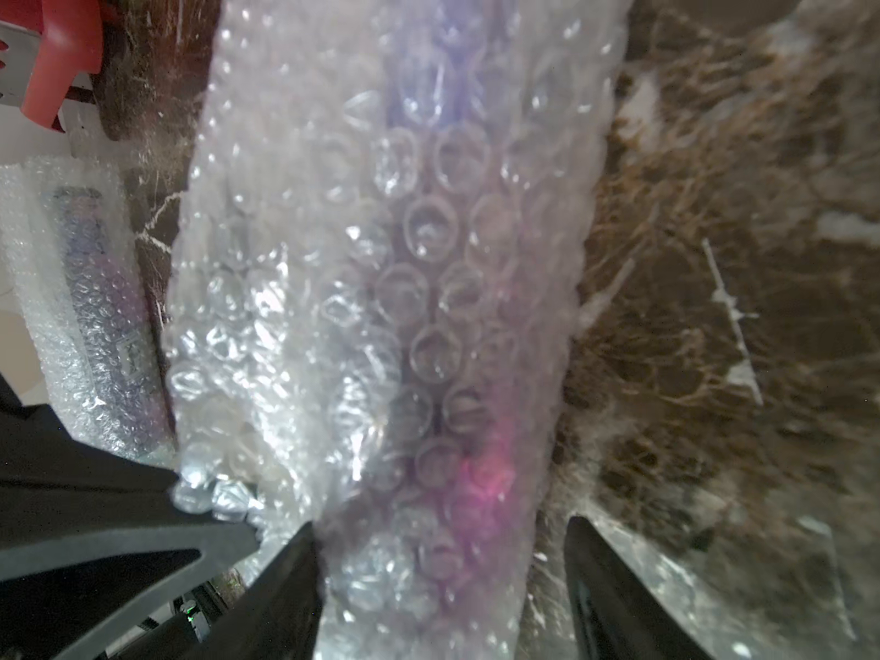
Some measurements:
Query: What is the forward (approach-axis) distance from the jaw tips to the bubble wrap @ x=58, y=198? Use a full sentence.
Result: The forward offset of the bubble wrap @ x=58, y=198 from the gripper's fingertips along the gripper's pointing direction is 209 mm.
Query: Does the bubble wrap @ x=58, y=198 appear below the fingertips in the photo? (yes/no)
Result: No.
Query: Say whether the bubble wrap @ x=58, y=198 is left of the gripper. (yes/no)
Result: yes
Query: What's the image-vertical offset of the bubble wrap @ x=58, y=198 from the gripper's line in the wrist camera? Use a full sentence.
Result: To bring the jaws onto the bubble wrap @ x=58, y=198 vertically in the wrist view, the gripper should travel 48 mm up.
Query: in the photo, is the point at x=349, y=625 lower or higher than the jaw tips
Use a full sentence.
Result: The point at x=349, y=625 is lower in the photo.
